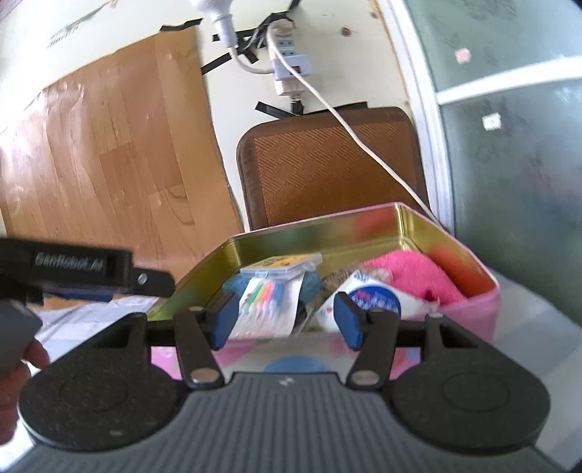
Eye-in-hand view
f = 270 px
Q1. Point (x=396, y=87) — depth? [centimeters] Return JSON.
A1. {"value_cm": 47.2}

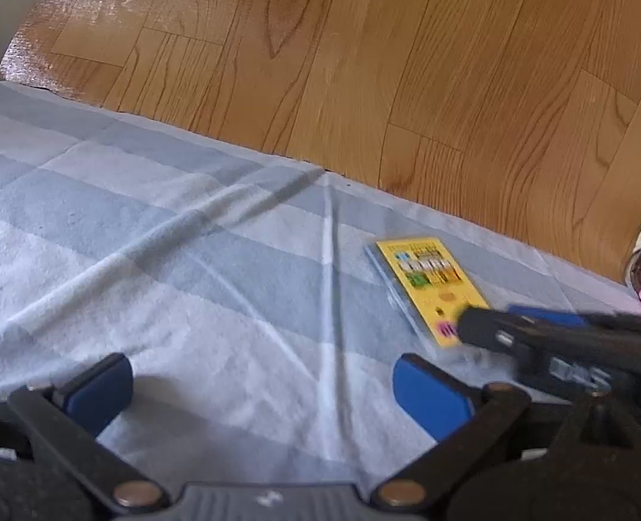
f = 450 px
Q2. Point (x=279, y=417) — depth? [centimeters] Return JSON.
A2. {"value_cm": 15.3}

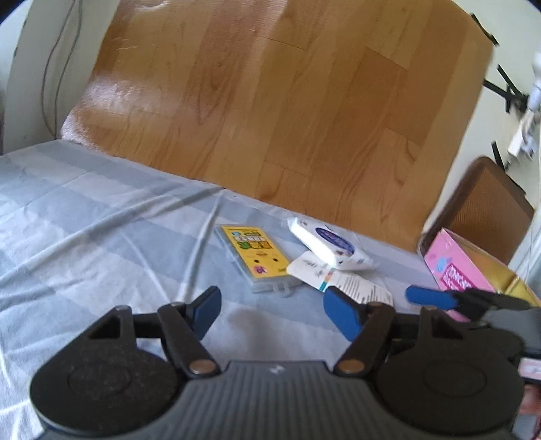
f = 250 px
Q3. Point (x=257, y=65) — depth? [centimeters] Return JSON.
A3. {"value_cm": 34.4}

